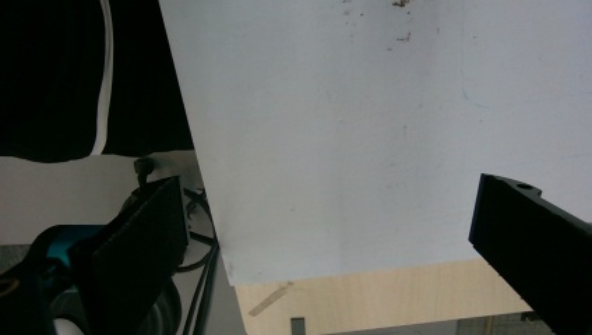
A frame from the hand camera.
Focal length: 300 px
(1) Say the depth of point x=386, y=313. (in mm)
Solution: 453
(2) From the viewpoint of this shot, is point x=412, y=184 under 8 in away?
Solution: no
